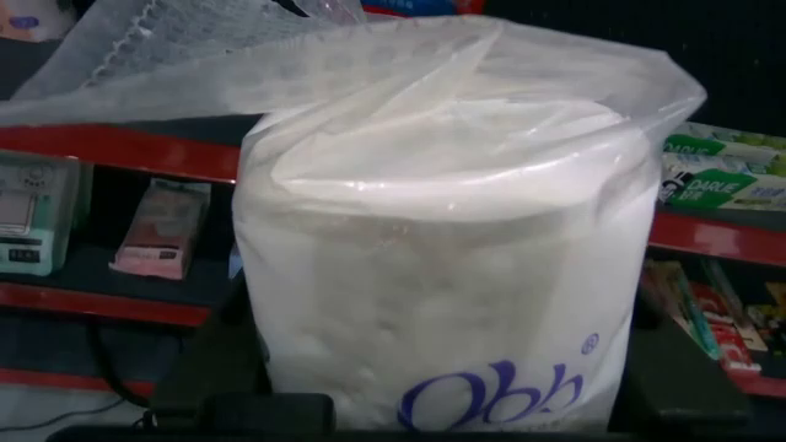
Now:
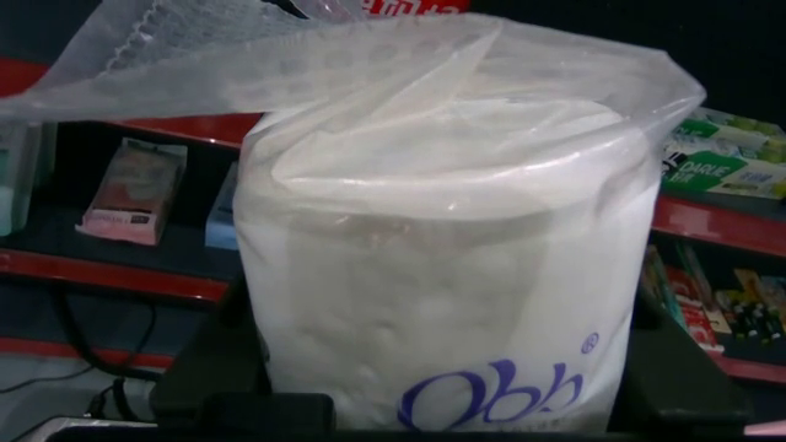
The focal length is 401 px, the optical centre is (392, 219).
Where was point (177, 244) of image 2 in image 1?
[202, 278]
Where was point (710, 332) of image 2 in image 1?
[744, 349]
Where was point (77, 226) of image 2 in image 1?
[111, 264]
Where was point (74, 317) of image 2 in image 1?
[105, 351]
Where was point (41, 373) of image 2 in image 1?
[74, 407]
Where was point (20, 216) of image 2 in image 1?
[59, 257]
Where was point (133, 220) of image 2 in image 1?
[161, 256]
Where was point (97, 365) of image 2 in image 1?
[128, 397]
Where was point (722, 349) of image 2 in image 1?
[759, 368]
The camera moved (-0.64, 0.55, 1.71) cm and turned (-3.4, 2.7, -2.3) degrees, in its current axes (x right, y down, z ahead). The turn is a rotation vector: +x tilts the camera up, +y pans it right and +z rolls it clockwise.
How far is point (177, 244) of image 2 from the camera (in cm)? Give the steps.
Match in image 1: (202, 278)
Lens distortion: small
Without the rotation = (202, 278) rotated by (3.4, -2.7, 2.3) degrees = (178, 247)
Disparity in y = 247 - 244 = 3 px, too small to triangulate
Estimated depth ≈ 71.7 cm
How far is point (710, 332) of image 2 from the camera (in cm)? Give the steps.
Match in image 1: (744, 349)
Lens distortion: small
Without the rotation = (744, 349) rotated by (3.4, -2.7, 2.3) degrees = (701, 332)
Disparity in x = 701 - 710 = -9 px, too small to triangulate
Estimated depth ≈ 87.0 cm
